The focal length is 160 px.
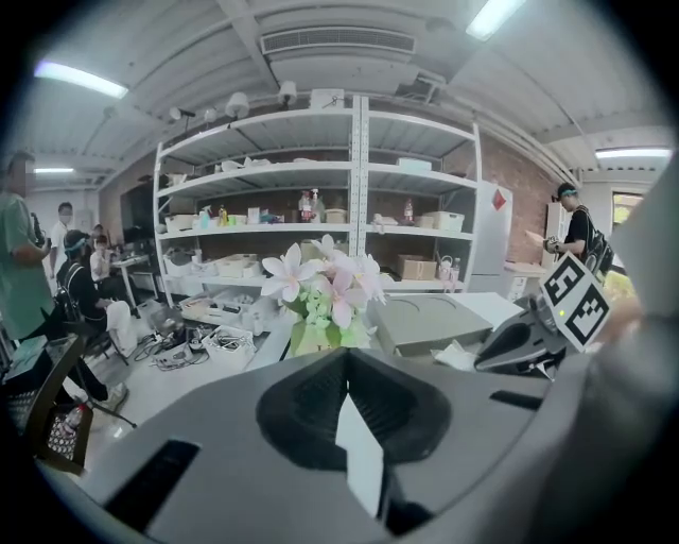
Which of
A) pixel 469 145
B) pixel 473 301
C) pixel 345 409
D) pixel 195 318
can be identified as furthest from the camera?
pixel 195 318

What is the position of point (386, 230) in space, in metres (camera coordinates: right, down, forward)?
(0.306, -0.286, 1.068)

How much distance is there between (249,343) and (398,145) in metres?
2.209

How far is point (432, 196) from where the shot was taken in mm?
1559

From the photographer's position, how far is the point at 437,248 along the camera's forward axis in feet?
5.454

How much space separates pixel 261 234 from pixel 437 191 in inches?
76.24

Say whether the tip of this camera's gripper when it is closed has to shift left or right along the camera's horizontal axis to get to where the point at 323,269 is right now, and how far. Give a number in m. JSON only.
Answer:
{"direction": "left", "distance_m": 0.032}

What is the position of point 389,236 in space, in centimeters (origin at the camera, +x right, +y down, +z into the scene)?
(52.0, -38.3, 169.3)

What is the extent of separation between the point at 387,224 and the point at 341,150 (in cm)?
105.0

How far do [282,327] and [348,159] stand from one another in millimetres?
1717

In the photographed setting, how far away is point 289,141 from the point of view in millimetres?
1268

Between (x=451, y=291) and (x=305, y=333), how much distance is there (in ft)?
4.656

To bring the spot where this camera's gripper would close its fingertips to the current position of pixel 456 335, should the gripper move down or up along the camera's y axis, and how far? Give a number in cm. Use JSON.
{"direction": "down", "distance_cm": 6.0}

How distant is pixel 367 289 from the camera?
17.9 cm

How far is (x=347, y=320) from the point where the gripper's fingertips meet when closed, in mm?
59

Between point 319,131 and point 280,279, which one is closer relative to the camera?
point 280,279

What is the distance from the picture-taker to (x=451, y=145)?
108.0cm

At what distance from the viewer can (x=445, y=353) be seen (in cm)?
21.1

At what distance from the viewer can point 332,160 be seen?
1.485 metres

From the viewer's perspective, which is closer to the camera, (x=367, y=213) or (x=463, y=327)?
(x=463, y=327)

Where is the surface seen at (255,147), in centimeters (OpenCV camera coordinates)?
(-88.2, -126.0, 126.6)

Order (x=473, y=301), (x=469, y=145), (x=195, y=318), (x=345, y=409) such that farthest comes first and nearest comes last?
1. (x=195, y=318)
2. (x=469, y=145)
3. (x=473, y=301)
4. (x=345, y=409)

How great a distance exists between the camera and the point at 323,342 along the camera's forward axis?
0.178 meters

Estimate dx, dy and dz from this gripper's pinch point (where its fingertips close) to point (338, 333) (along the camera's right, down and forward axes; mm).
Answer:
(-12, 19, 70)

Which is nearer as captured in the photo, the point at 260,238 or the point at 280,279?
the point at 280,279

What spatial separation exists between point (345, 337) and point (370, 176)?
1274 millimetres

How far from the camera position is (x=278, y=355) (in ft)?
0.851
